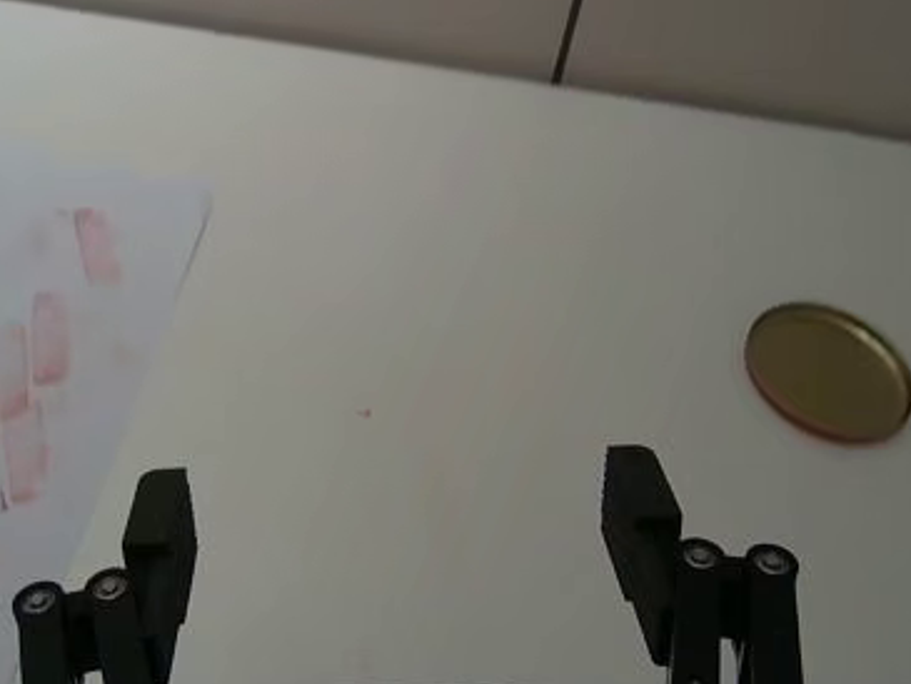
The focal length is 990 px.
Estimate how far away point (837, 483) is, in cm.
35.6
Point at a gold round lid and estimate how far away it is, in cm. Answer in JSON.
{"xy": [819, 365], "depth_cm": 38.7}
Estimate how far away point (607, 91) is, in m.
0.505
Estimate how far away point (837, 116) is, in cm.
49.4
